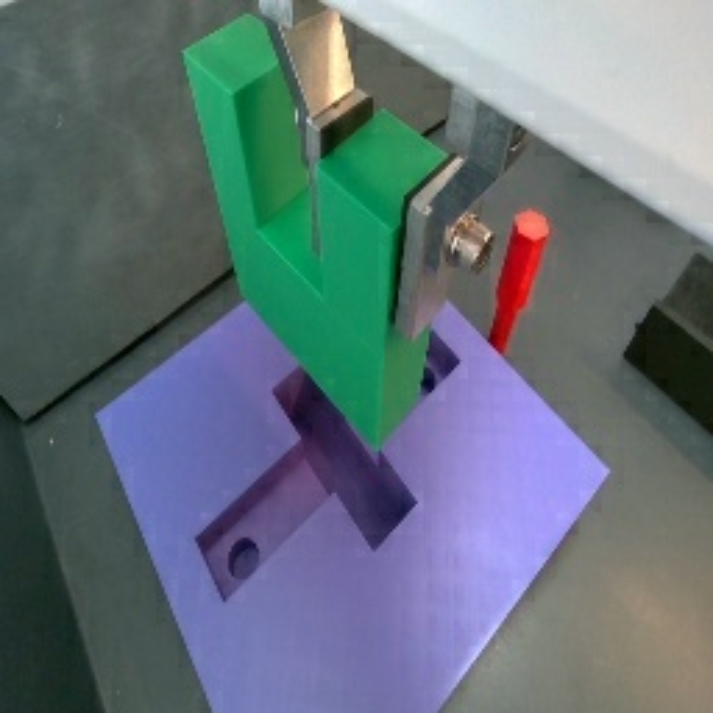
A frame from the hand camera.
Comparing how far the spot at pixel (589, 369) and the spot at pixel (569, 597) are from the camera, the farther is the spot at pixel (589, 369).
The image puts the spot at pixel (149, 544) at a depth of 24.5 centimeters.
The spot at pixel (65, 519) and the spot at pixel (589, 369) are 40.9 centimeters apart.
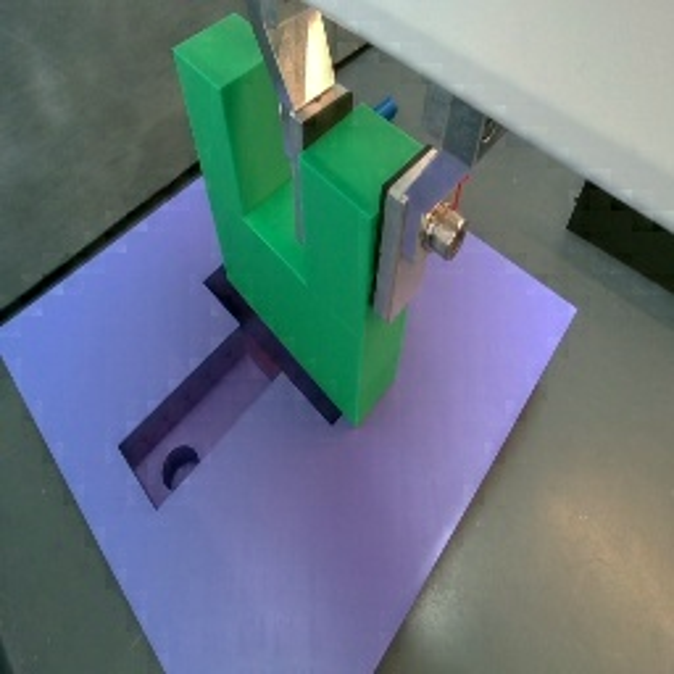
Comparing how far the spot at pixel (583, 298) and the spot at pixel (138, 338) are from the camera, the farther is the spot at pixel (583, 298).
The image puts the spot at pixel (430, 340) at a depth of 21.7 centimeters.
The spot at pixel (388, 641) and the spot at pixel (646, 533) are 16.4 centimeters apart.
